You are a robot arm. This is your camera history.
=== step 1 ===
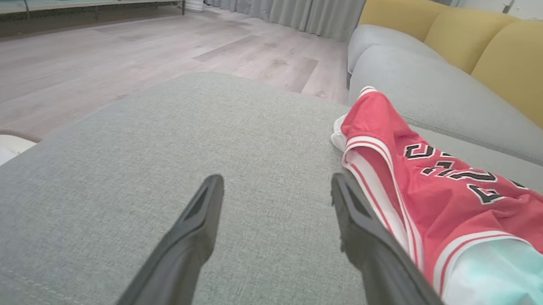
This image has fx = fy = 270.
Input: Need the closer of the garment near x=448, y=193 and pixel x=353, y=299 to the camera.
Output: pixel x=353, y=299
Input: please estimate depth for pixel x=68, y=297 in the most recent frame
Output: 18.4 cm
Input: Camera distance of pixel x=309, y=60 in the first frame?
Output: 235.3 cm
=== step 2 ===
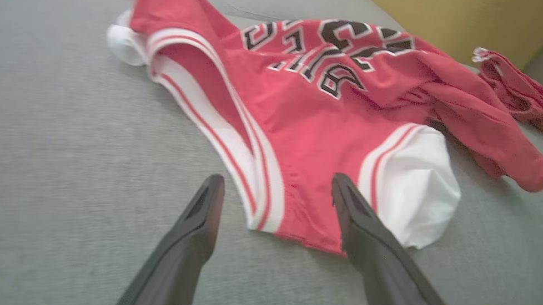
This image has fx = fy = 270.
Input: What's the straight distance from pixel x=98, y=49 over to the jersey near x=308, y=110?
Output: 20.1 cm
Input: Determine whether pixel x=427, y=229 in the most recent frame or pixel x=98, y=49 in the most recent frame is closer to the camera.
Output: pixel x=427, y=229 in the most recent frame
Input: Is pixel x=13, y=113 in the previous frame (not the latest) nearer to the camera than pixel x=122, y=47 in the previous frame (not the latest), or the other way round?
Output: pixel x=13, y=113 in the previous frame (not the latest)
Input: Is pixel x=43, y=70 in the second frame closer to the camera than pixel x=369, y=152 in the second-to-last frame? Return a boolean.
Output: true
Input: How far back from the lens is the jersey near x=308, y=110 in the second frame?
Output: 22.9 cm
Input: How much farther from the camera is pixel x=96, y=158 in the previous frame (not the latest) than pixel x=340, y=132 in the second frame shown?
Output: 4.9 cm
